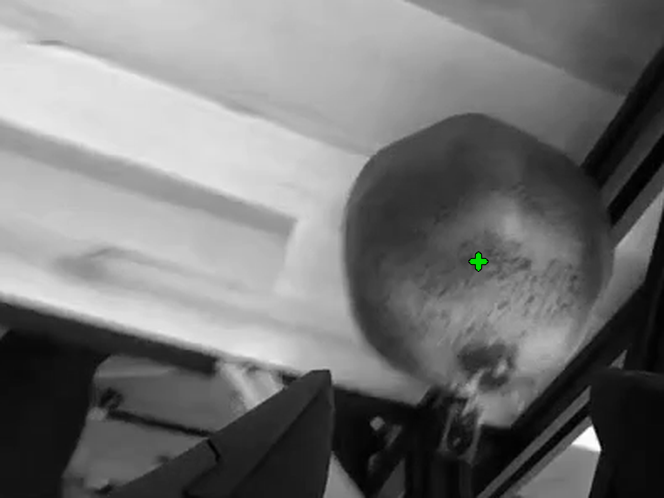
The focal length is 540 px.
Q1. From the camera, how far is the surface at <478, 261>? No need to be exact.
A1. roughly 5 inches

